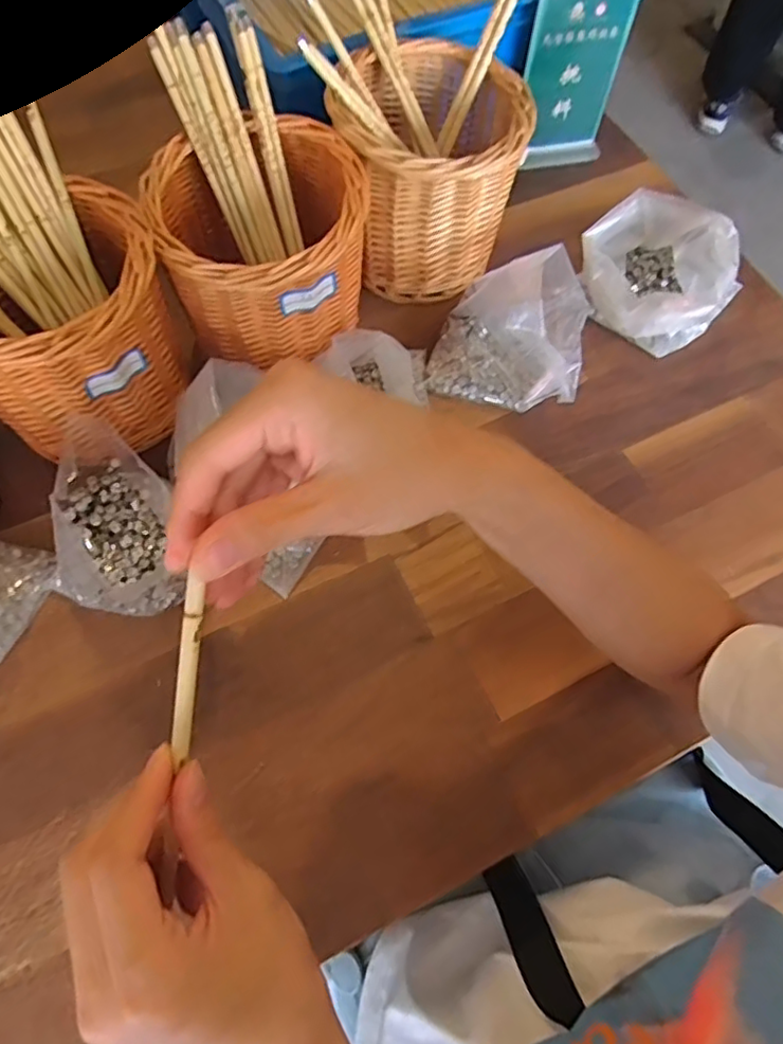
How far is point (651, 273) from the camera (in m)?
0.525
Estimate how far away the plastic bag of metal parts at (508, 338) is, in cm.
54.8
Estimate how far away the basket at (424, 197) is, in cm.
56.7
